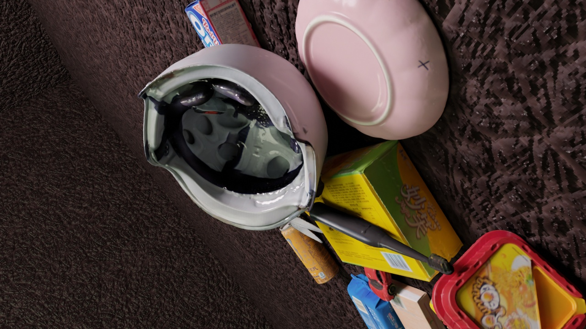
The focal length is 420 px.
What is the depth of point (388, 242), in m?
0.466
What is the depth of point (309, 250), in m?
0.858
